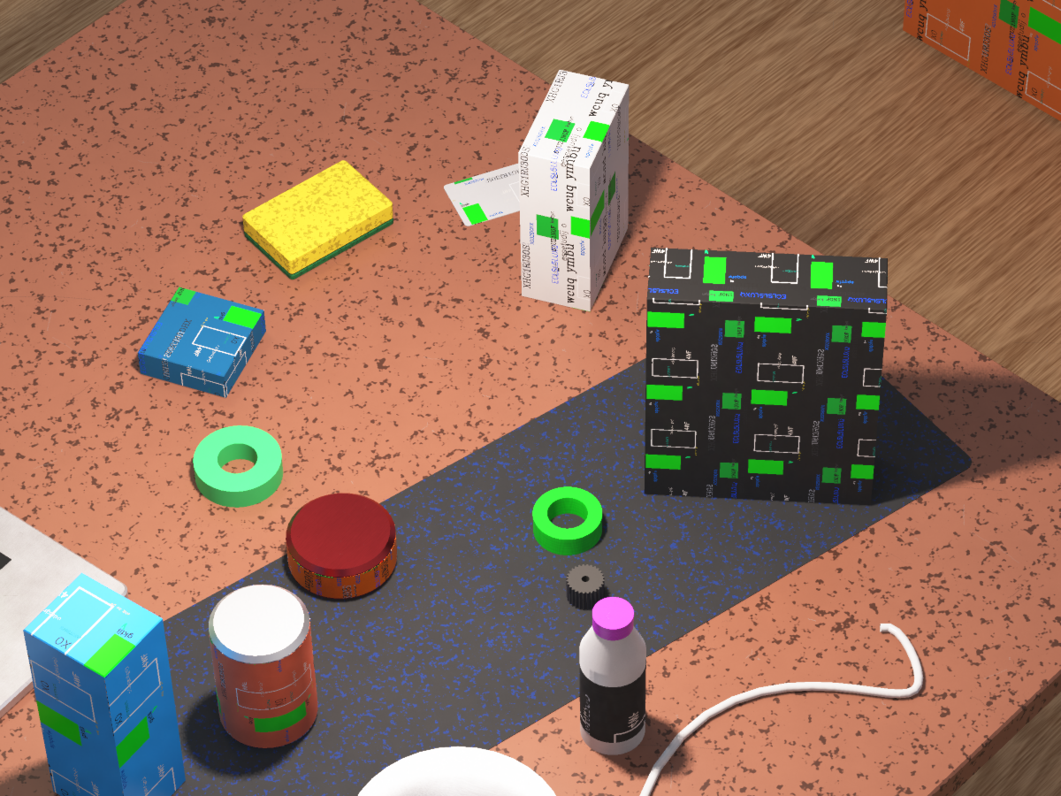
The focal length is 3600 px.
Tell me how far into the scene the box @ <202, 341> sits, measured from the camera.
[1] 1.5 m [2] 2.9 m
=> 2
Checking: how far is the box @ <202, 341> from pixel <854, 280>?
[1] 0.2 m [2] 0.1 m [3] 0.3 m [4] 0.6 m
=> 4
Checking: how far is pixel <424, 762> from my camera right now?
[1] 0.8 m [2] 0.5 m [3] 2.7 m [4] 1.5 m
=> 3
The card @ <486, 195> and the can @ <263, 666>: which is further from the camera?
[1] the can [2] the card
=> 2
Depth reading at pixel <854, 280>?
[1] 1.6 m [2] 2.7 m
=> 2
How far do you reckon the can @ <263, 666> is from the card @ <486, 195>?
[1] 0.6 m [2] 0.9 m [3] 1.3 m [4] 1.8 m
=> 1
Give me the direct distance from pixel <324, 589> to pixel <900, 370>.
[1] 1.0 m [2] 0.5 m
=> 2
